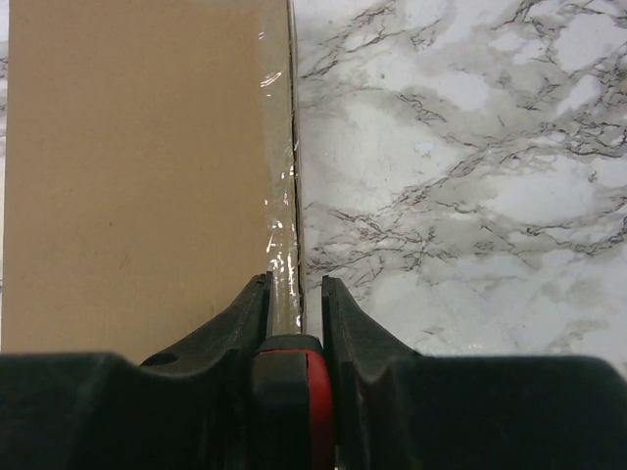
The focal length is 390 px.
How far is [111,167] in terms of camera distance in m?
0.233

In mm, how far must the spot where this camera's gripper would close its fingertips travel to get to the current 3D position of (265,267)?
79

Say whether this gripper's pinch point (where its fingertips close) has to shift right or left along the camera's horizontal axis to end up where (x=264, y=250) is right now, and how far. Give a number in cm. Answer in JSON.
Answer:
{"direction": "left", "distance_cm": 2.5}

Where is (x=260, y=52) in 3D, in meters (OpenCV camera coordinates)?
(-0.034, -0.113, 0.233)

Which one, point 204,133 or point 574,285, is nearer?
point 204,133

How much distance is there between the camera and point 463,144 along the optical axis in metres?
0.288

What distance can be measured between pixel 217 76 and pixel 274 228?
10.0 centimetres

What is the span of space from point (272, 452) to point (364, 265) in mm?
212

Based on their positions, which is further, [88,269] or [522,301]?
[522,301]

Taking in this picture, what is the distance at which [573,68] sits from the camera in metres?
0.289

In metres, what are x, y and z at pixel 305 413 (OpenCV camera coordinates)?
(-0.002, 0.036, 0.079)

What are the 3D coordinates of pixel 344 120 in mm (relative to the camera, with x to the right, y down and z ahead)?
(21, -90, 294)

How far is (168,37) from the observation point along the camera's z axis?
23.7cm

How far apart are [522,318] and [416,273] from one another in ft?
0.271

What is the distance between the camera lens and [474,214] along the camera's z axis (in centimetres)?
28.4

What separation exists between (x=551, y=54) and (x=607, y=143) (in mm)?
80

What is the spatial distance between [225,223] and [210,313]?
0.176 feet

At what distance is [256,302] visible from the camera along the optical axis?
114 millimetres

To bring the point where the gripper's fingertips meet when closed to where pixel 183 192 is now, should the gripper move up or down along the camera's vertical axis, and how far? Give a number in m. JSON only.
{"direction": "up", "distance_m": 0.047}

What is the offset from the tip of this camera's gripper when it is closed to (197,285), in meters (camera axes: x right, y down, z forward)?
(-0.064, 0.009, 0.077)

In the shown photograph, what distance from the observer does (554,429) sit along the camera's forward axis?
2.9 centimetres

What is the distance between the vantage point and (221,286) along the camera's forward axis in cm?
22.6

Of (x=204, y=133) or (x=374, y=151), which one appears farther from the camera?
(x=374, y=151)

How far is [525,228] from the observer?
0.923 ft

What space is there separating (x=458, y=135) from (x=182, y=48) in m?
0.202
